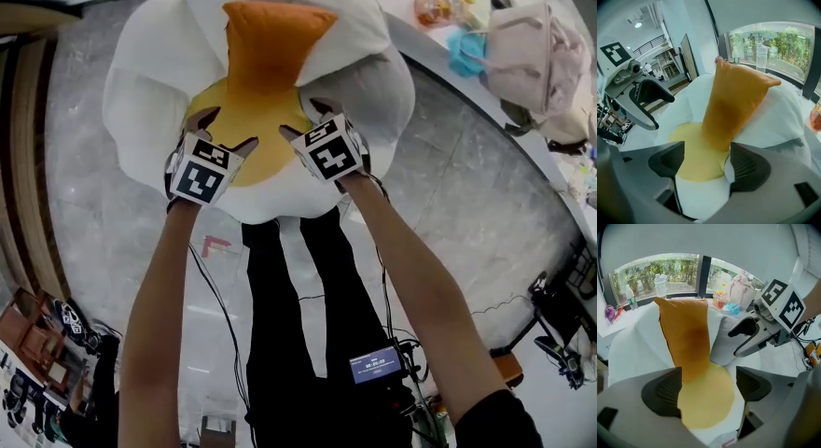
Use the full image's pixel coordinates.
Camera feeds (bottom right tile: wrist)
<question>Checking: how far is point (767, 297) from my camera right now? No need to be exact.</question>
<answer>Looking through the camera, point (767, 297) is about 4 inches away.</answer>
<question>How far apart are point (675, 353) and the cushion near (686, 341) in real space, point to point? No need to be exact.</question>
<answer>The direct distance between point (675, 353) and the cushion near (686, 341) works out to 2 inches.</answer>
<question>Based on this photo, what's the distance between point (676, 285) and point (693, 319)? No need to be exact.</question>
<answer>The segment joining point (676, 285) and point (693, 319) has a length of 27 inches.</answer>
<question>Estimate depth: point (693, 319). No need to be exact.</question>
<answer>Point (693, 319) sits 9 inches from the camera.</answer>
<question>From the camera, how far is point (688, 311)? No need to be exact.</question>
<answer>Relative to the camera, point (688, 311) sits at a depth of 8 inches.</answer>
